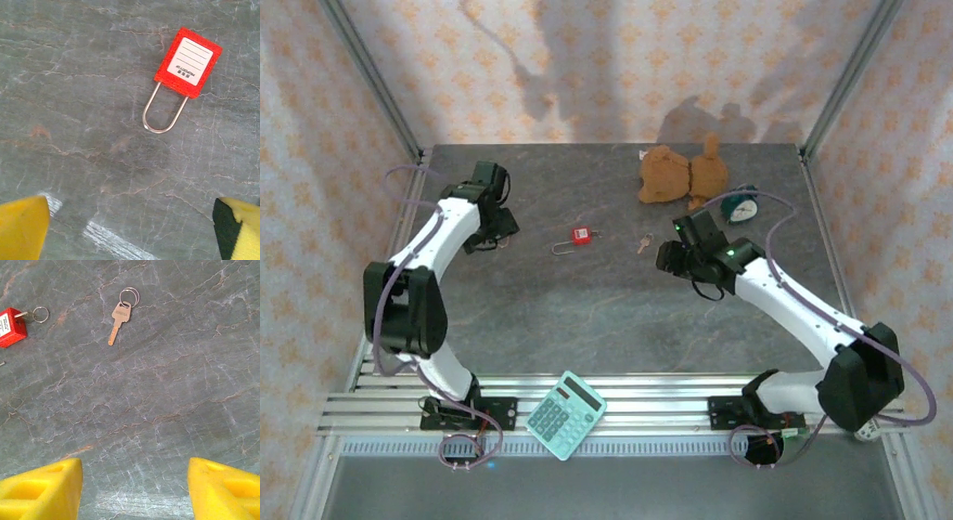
[INFO] fingertips to the padlock seen at x=8, y=327 (centimetres): 27.2
[INFO] the key seen at x=119, y=317 L-R distance from jaws (centimetres; count right as positive): -1.7
[INFO] Up/down (gripper camera) from the tool axis to the key seen at x=119, y=317: up
[INFO] gripper advance to level with the key seen at x=119, y=317 (centimetres): 18.8
